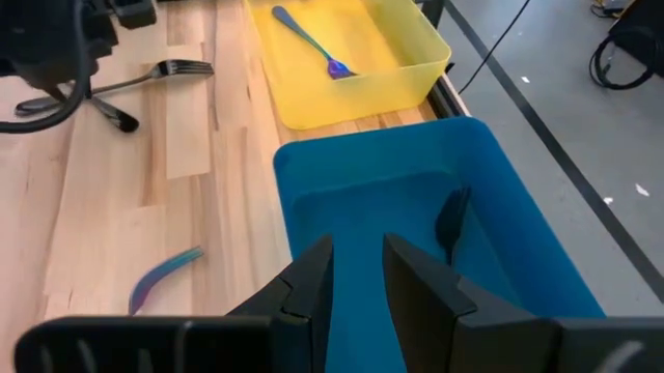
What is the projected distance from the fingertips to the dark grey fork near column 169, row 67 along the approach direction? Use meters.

0.320

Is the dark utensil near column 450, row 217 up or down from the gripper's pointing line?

down

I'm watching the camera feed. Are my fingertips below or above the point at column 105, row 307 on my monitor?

above

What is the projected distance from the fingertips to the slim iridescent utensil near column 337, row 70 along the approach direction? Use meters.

0.338

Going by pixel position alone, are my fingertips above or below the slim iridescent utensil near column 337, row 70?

below

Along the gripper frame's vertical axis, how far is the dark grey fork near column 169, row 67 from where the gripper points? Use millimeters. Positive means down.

-50

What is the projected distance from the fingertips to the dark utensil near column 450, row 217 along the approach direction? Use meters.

0.185

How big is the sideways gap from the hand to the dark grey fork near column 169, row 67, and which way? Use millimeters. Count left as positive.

+201

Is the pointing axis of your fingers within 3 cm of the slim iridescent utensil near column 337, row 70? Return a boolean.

false

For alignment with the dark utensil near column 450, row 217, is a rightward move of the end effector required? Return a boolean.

true

